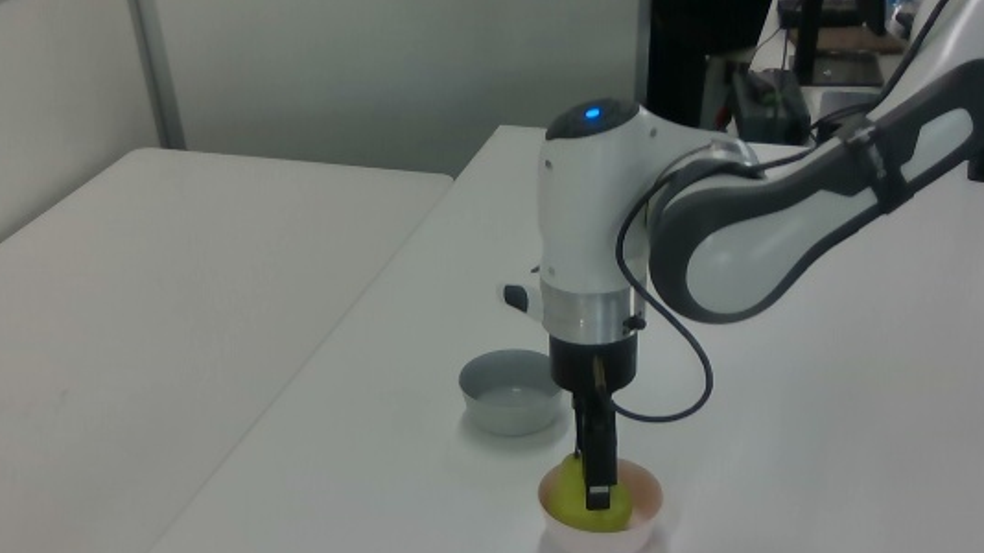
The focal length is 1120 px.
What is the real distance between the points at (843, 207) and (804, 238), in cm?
3.2
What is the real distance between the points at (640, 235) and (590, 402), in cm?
15.2
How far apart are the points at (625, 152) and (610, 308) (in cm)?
12.6
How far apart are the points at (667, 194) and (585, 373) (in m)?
0.173
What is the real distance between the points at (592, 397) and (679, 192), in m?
0.202
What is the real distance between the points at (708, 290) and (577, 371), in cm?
17.8
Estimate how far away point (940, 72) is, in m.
0.733
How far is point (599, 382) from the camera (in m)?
0.934
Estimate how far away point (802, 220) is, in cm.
75.8
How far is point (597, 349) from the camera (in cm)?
94.3
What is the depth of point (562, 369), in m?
0.943
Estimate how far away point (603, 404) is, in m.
0.947
